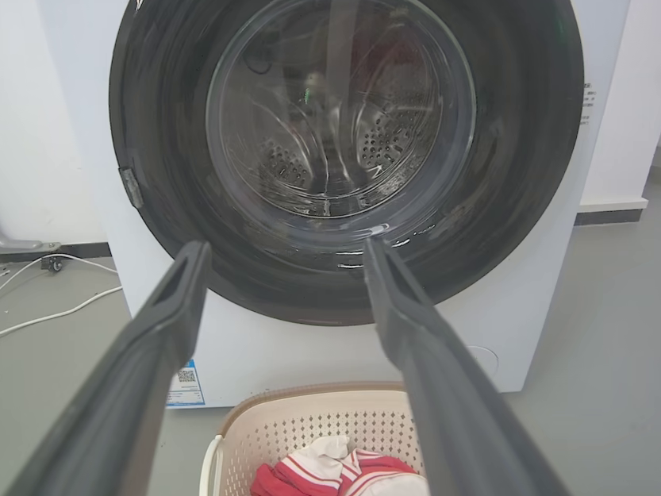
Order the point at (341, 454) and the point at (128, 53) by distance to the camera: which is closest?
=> The closer one is the point at (128, 53).
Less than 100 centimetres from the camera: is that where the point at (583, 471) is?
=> Yes
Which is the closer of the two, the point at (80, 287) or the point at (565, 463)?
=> The point at (565, 463), I think.
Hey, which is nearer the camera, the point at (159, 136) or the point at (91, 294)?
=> That's the point at (159, 136).
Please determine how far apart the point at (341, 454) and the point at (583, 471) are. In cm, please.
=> I get 36.3 centimetres.
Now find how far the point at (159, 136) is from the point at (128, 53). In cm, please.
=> I'd say 8.7 centimetres.
